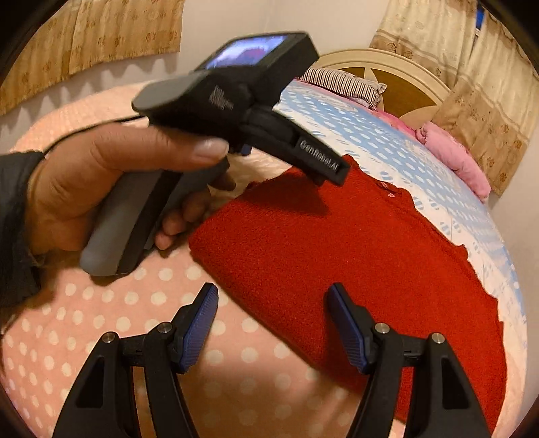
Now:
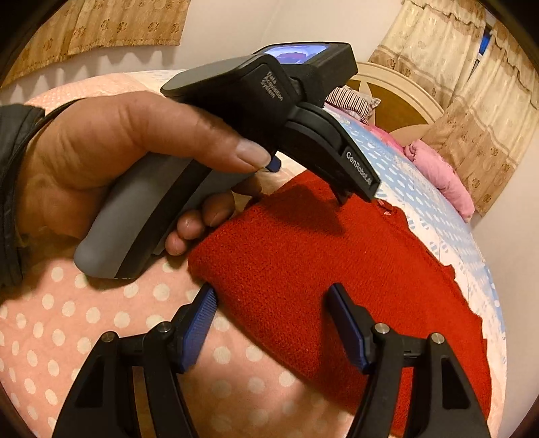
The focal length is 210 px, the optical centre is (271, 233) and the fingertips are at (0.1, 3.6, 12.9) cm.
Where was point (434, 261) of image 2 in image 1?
[444, 242]
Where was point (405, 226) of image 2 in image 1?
[411, 207]
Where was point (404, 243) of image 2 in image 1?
[410, 224]
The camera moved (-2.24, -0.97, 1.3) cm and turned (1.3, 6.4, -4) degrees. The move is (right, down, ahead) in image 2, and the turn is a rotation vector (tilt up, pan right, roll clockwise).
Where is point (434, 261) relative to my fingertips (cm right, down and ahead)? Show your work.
Same point in image 1: (444, 242)
Lens distortion: noticeable, but triangulation still works here
Corrected for the turn = (444, 242) rotated by (-1.3, -6.4, 4) degrees = (407, 256)
Disparity in x = 407 - 434 = -27 px
Pixels from centre = 407 - 271 = 136 px
Depth = (focal length * move right - pixels from centre * move ahead) / disparity = (210 * (-2.24) - 136 * 1.3) / (-27) = (-470.4 - 176.8) / (-27) = -647.2 / (-27) = 24.0 cm
Right of the camera ≈ 24.2 cm
Down from the camera ≈ 4.2 cm
Offset = (right, down, depth) - fingertips = (24.2, 4.2, 24.0) - (0.1, 3.6, 12.9) = (24.1, 0.6, 11.1) cm
Between the fingers? no
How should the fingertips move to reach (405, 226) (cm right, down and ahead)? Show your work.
Same point in image 1: (411, 207)
Lens distortion: too large to triangulate
Depth by eye ≈ 27.3 cm
Right of the camera ≈ 20.4 cm
Down from the camera ≈ -1.2 cm
Offset = (right, down, depth) - fingertips = (20.4, -1.2, 27.3) - (0.1, 3.6, 12.9) = (20.3, -4.8, 14.4) cm
Between the fingers? no
